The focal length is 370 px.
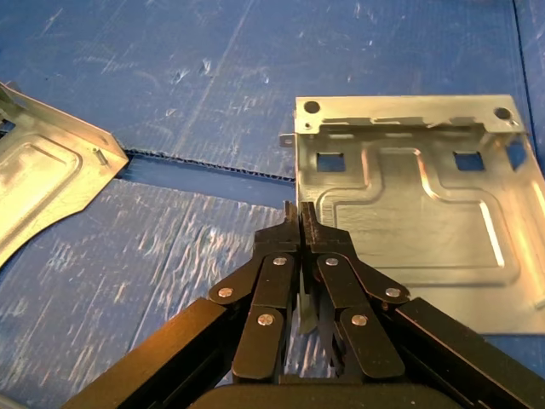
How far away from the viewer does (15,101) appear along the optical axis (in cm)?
22.0

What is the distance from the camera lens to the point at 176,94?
0.758 ft

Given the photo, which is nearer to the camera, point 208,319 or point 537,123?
point 208,319

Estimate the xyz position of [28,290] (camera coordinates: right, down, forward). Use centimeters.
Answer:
(-11.1, 4.0, 16.8)

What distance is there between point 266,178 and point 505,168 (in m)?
0.118

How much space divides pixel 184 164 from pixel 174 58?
0.093 m

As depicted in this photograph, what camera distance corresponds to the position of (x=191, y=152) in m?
0.205

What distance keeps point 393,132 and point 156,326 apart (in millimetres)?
145

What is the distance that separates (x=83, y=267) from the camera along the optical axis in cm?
17.3

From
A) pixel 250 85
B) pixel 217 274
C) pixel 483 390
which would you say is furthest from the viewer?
pixel 250 85

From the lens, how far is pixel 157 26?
27.2 cm

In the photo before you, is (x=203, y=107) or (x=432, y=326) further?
(x=203, y=107)

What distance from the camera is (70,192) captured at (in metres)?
0.195

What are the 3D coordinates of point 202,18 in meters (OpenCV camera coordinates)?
(-0.052, -0.138, 0.276)

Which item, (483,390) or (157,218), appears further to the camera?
(157,218)

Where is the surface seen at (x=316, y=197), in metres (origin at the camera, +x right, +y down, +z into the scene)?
(0.021, -0.004, 0.182)

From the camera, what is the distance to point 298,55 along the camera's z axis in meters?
0.247

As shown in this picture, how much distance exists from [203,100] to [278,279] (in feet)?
0.508

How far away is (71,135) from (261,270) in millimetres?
165

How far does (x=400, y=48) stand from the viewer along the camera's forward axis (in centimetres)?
24.8

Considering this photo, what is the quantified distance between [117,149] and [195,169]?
43 millimetres

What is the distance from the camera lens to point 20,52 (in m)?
0.262

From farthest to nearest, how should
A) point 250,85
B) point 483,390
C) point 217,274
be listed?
point 250,85
point 217,274
point 483,390
